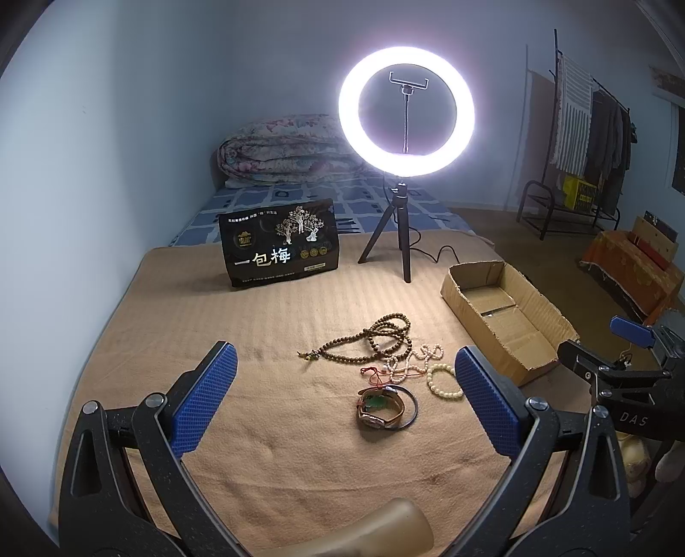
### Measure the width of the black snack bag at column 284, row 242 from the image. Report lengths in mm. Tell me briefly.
150 mm, roughly.

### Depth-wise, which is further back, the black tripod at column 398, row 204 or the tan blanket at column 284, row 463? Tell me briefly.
The black tripod is the more distant one.

